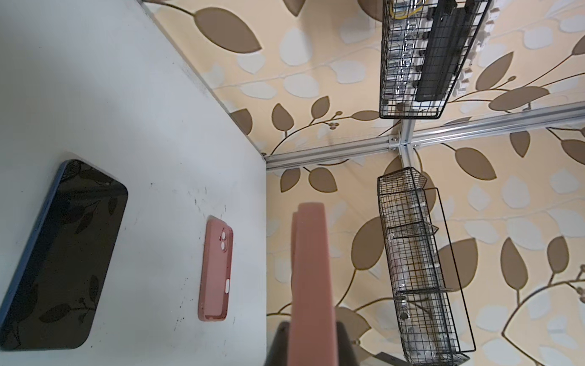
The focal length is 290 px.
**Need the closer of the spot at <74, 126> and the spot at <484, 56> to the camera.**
the spot at <74, 126>

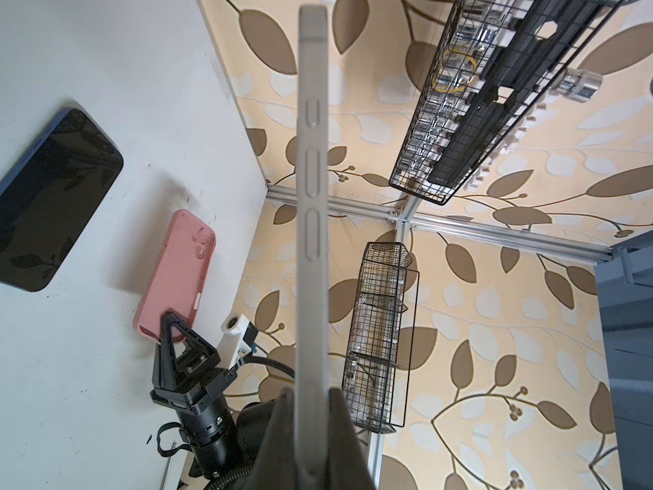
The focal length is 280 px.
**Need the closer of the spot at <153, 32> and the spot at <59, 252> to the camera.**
the spot at <59, 252>

